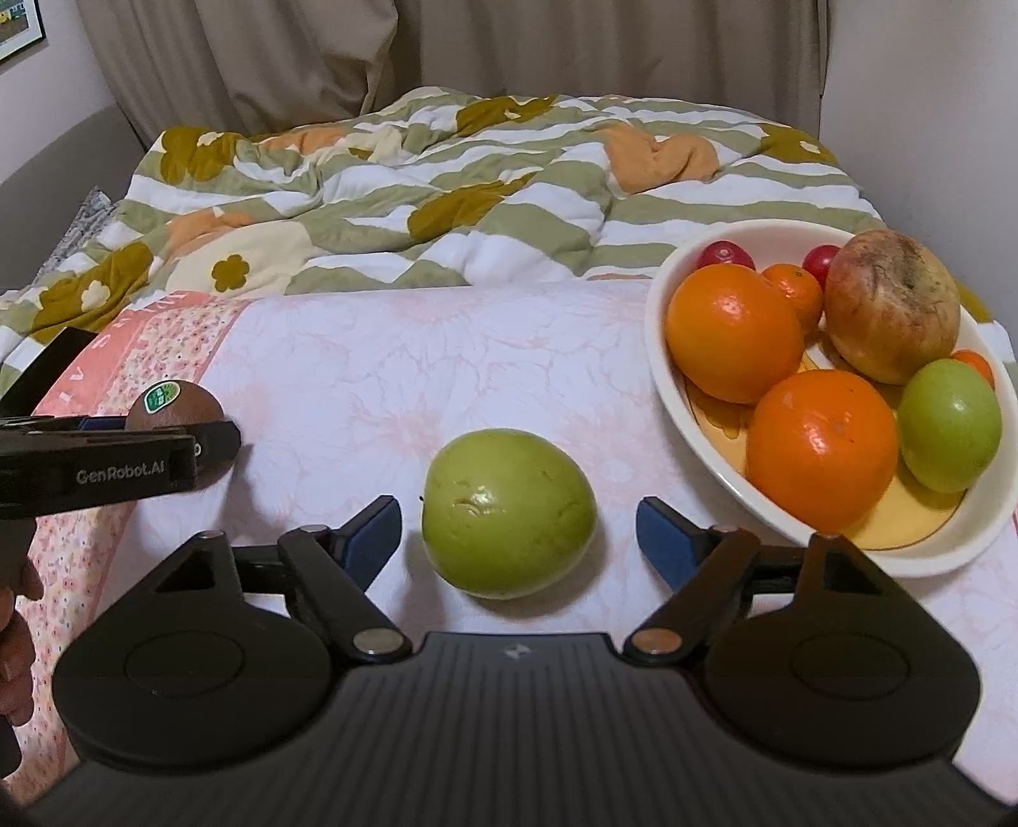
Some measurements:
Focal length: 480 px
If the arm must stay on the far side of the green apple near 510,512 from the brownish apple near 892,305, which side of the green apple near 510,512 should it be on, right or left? left
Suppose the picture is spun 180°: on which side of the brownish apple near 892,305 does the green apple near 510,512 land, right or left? right
